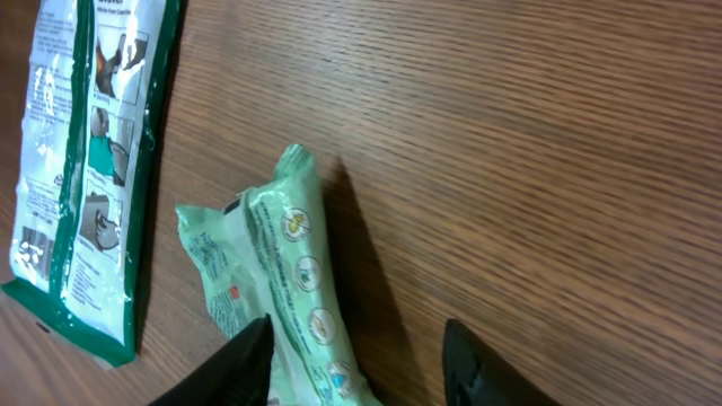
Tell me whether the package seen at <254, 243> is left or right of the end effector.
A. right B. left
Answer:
B
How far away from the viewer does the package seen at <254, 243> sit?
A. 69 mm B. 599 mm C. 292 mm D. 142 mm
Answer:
D
